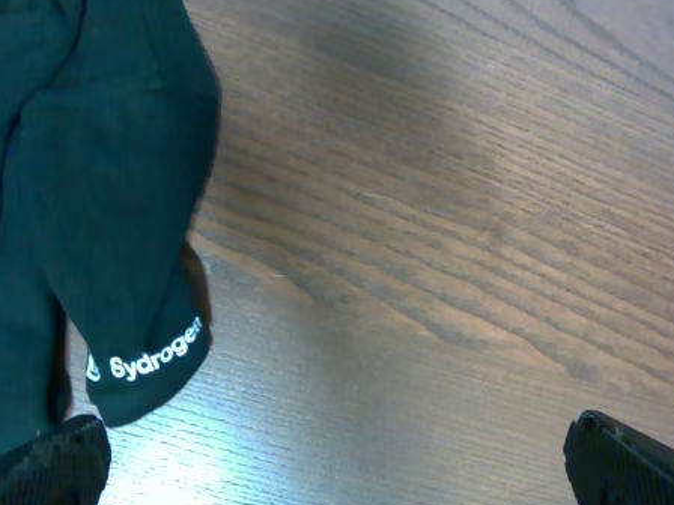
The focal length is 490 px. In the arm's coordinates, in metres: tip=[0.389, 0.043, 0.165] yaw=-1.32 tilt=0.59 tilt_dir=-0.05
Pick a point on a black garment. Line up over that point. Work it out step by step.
Black garment: at (36, 98)
Going straight down, the gripper lands at: (273, 362)
Offset right in the picture ≈ -0.121 m
Offset up in the picture ≈ 0.129 m
Picture right, in the arm's axes = (cos(yaw), sin(yaw)) = (cos(-1.32), sin(-1.32)) = (0.248, -0.969)
Picture up, in the arm's axes = (-sin(yaw), cos(yaw)) = (0.969, 0.248)
Move = offset right * picture right + offset up * picture up = -0.121 * (0.248, -0.969) + 0.129 * (0.969, 0.248) = (0.095, 0.149) m
Target = tip + move = (0.389, 0.043) + (0.095, 0.149) = (0.484, 0.192) m
Distance to move = sqrt(0.095^2 + 0.149^2) = 0.177 m
Lined up before the move (within 0.02 m)? 0.177 >= 0.02, so no
